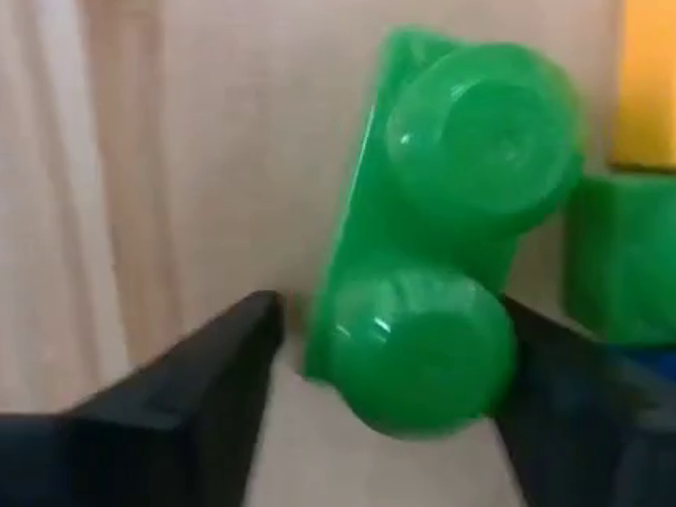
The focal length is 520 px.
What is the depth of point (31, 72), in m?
0.10
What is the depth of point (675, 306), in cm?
7.2
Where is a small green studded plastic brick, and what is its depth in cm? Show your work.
Location: (471, 157)
Edge pixels: (394, 433), (499, 44)
Span in the image = √((499 − 394)² + (433 − 44)²) = 403 px
True span ≈ 5.6 cm
Depth = focal length × true span ÷ span in the image = 520 × 5.6 ÷ 403 = 7.2 cm
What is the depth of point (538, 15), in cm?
9.7
